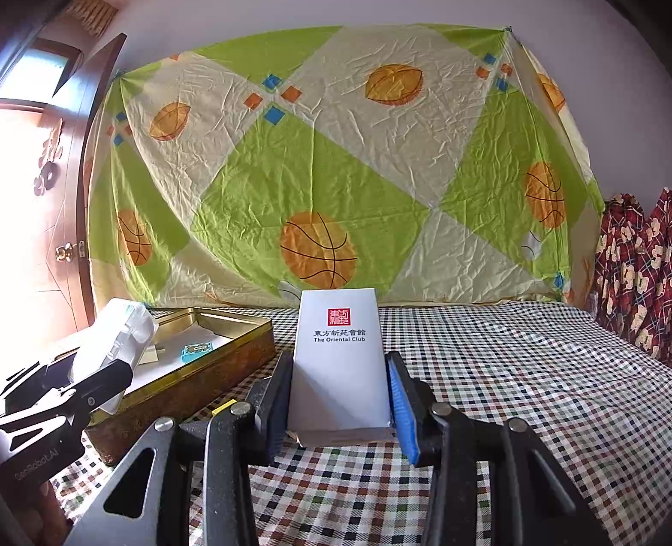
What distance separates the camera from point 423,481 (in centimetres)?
12.9

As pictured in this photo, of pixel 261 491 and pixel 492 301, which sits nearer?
pixel 261 491

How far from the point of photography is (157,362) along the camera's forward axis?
296mm

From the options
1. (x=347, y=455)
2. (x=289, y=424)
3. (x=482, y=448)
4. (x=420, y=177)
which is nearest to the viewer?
(x=482, y=448)

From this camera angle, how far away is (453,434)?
59 millimetres

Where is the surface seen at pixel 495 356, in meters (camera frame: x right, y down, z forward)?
(0.216, 0.109, 0.297)

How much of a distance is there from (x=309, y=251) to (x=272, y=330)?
0.223 metres

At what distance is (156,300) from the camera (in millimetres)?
572

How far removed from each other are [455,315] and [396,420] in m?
0.445

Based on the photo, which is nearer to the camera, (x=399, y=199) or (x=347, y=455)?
(x=347, y=455)

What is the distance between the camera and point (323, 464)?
0.510 feet

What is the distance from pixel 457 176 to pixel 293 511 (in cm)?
58.0

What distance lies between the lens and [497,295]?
19.77 inches

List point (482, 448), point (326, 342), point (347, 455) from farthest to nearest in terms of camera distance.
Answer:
point (347, 455), point (326, 342), point (482, 448)

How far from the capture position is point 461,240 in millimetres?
499

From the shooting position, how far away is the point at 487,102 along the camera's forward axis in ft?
1.464

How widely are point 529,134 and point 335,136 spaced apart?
1.552 feet

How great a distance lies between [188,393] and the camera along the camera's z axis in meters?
0.206

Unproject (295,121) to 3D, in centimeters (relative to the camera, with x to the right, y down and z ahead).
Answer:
(-8.7, -32.5, 49.1)

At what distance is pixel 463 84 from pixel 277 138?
45.2 centimetres

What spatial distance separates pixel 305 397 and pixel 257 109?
1.968ft

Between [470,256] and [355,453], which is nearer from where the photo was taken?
[355,453]

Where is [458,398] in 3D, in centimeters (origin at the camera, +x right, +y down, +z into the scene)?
(12.4, 12.4, 22.3)
